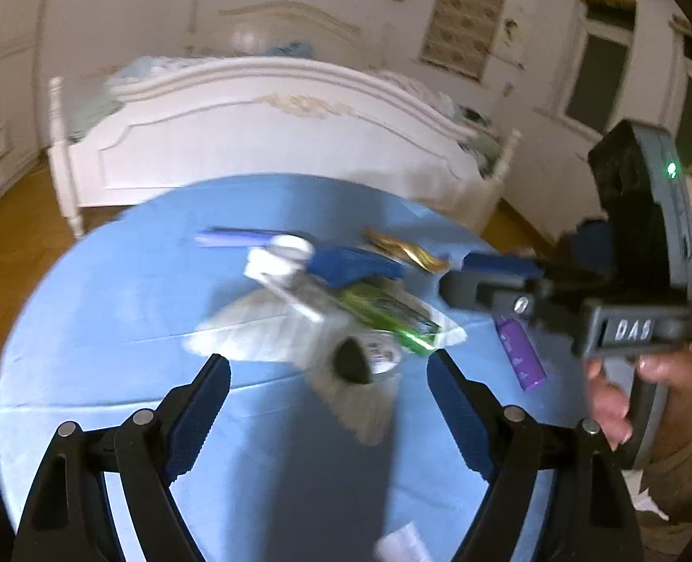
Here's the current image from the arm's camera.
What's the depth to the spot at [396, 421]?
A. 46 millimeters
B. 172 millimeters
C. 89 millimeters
B.
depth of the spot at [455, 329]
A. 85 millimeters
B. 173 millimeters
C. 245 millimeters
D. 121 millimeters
C.
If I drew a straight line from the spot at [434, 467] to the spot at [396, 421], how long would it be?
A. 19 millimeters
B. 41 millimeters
B.
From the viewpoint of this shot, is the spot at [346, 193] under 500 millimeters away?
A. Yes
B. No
A.
